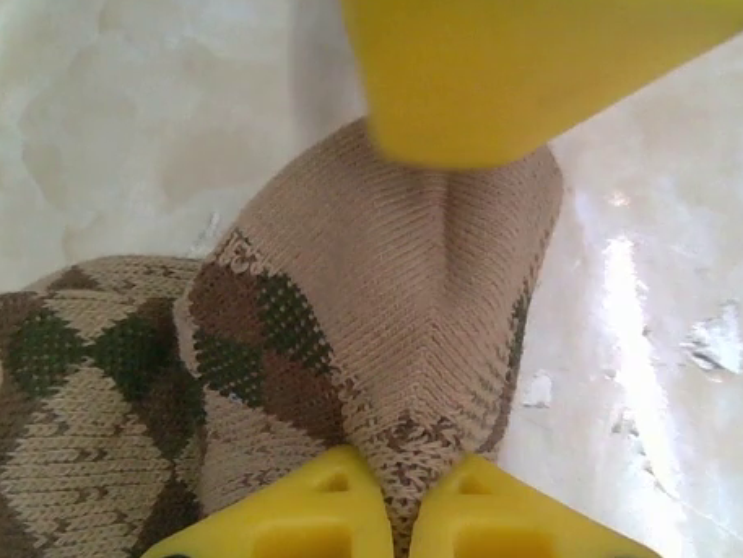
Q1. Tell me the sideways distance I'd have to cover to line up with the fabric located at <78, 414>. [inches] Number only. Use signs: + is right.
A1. -2.1

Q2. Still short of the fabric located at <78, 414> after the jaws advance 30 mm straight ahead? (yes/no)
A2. no

